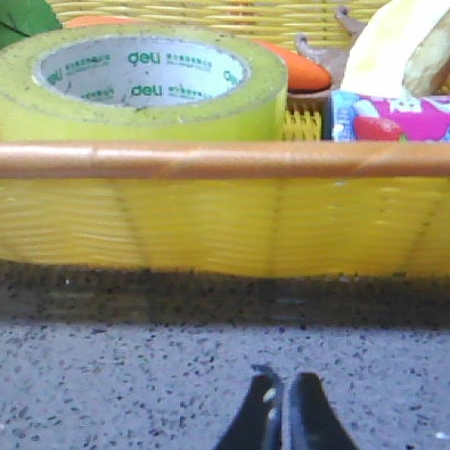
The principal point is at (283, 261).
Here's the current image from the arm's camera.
Query: What is the position of the orange carrot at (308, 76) expressed in the camera frame? Axes: x right, y down, z forward. Answer in centimetres.
Result: (1.4, -10.2, 30.9)
Query: Give the coordinates of the yellow-green tape roll relative to where the fingertips meet when the gripper is closed, in centimetres, camera axes x right, y down, z forward.
Result: (-8.0, -11.2, 13.4)
